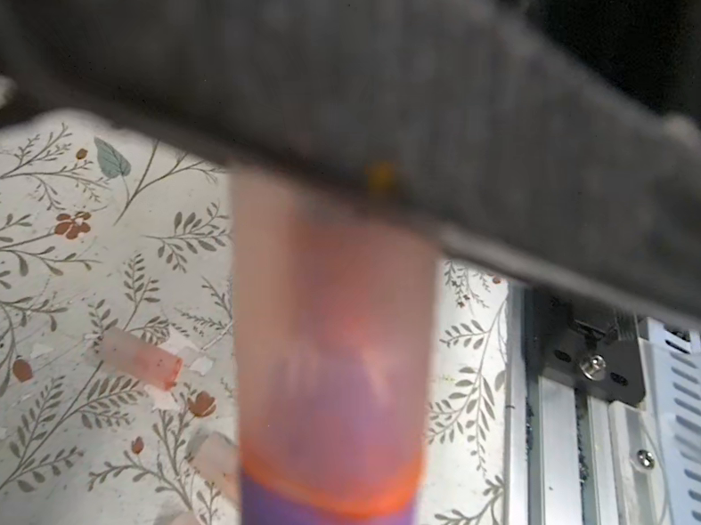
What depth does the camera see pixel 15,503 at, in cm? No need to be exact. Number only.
23
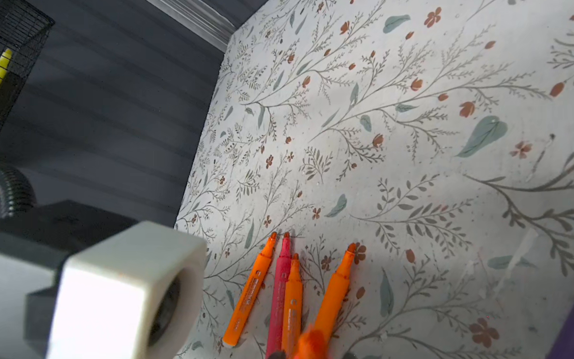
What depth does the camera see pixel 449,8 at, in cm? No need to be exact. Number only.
26
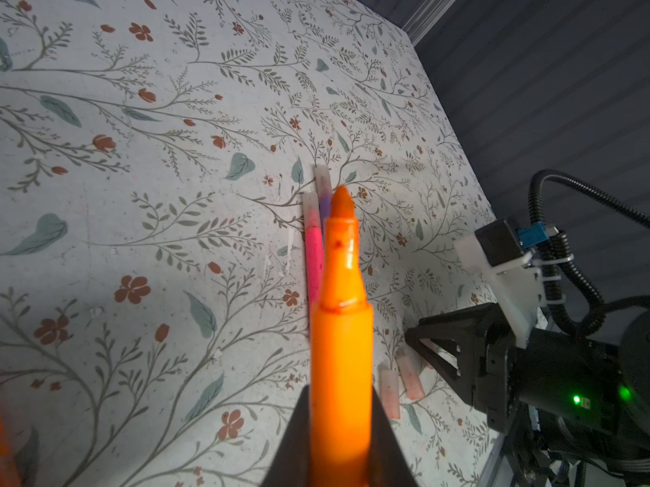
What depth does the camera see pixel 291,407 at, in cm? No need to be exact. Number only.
19
